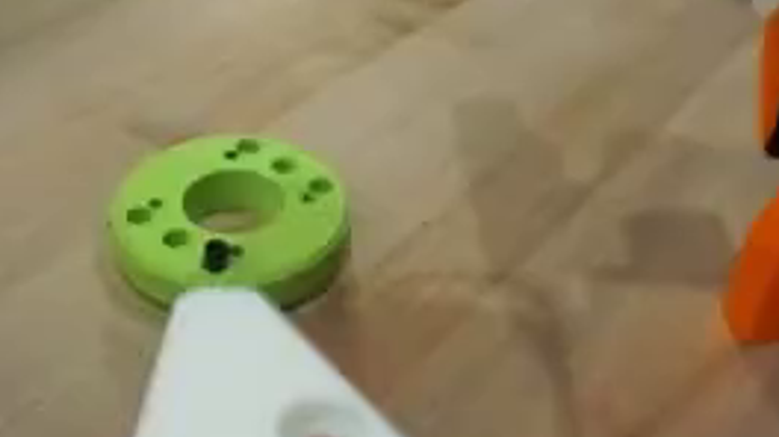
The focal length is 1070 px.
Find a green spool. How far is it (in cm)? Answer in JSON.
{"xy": [228, 219], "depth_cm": 42.3}
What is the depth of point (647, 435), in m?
0.363
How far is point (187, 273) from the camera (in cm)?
37.2
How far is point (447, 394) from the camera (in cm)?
36.8
